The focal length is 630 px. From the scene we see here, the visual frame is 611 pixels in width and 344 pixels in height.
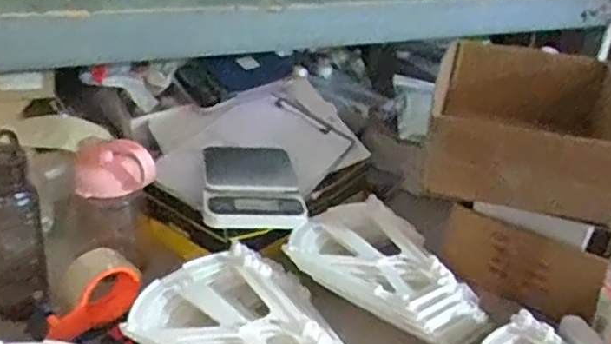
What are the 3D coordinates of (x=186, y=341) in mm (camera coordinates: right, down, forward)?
(-132, 188, 695)

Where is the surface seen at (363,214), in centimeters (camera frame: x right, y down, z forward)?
(9.2, 6.7, 100.3)

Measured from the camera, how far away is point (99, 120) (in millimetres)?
1127

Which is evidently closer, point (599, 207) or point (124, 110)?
point (599, 207)

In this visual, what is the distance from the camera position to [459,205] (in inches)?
37.12

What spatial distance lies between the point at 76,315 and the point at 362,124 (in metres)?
0.73

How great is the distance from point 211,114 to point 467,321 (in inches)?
22.01

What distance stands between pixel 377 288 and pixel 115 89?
0.61 metres

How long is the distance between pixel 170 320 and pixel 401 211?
0.66m

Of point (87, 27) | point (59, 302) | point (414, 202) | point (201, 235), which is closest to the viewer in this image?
point (59, 302)

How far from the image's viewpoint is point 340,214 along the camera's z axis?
39.47 inches

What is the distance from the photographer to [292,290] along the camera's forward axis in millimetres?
878

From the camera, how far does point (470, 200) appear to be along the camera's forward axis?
0.93 meters

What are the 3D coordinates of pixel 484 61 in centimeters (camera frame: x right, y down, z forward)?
(29.1, -18.0, 101.9)

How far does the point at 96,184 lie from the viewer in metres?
0.84

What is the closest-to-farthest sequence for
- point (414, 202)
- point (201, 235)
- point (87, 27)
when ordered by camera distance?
1. point (201, 235)
2. point (87, 27)
3. point (414, 202)

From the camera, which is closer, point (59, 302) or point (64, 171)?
point (59, 302)

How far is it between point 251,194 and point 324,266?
148mm

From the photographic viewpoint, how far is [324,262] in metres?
0.89

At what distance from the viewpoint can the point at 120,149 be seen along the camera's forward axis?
868 millimetres

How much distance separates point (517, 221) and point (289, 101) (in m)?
0.48

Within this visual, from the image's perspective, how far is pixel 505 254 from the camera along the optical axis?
3.096 feet

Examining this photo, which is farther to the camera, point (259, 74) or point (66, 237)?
point (259, 74)
